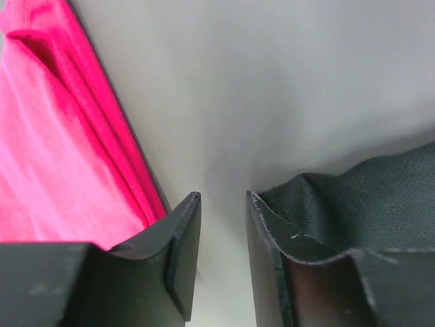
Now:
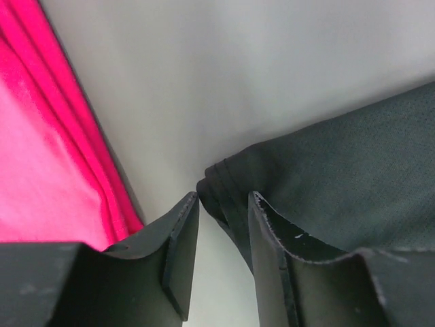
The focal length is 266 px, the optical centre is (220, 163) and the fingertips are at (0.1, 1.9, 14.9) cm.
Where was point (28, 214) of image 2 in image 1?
[82, 236]
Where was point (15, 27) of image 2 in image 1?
[72, 71]
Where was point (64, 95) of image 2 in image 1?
[112, 129]
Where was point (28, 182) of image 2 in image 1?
[82, 207]
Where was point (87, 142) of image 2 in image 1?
[132, 172]
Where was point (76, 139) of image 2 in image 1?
[122, 170]
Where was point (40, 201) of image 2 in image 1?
[92, 225]
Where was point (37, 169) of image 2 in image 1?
[89, 195]
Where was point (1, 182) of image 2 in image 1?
[61, 206]
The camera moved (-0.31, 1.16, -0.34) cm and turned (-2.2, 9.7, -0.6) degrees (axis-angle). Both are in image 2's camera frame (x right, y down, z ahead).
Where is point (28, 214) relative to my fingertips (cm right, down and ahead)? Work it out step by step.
Same point in image 1: (82, 236)
Lens distortion: small
With the camera's turn undone = (82, 236) rotated by (2.2, -9.7, 0.6) degrees = (20, 231)
Disparity in y = 231 − 214 = 17 px
Pixels from centre = 231 − 163 = 68 px
Depth = (focal length × move down − pixels from centre × move ahead) / disparity = (266 × 1.16 − 68 × (-0.34)) / 17 = (308.56 − (-23.12)) / 17 = 331.68 / 17 = 19.5 cm
Right of the camera ≈ -14.3 cm
Down from the camera ≈ 3.8 cm
From the fingertips = (right, down, depth) − fingertips = (-14.3, 3.8, 19.5) − (0.1, 1.9, 14.9) = (-14.4, 1.9, 4.6) cm
Would the fingertips close on that exact spot? no
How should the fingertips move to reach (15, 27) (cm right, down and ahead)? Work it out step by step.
Same point in image 1: (72, 71)
Lens distortion: small
With the camera's turn undone = (72, 71) rotated by (2.2, -9.7, 0.6) degrees = (4, 45)
Disparity in y = 45 − 27 = 18 px
Pixels from centre = 45 − 163 = -118 px
Depth = (focal length × move down − pixels from centre × move ahead) / disparity = (266 × 1.16 − (-118) × (-0.34)) / 18 = (308.56 − 40.12) / 18 = 268.44 / 18 = 14.9 cm
Right of the camera = (x − centre x) × depth / focal length = (15 − 220) × 14.9 / 266 = -11.5 cm
Down from the camera = (y − centre y) × depth / focal length = (27 − 163) × 14.9 / 266 = -7.6 cm
From the fingertips = (right, down, depth) − fingertips = (-11.5, -7.6, 14.9) − (0.1, 1.9, 14.9) = (-11.6, -9.5, 0.0) cm
Would the fingertips close on that exact spot? no
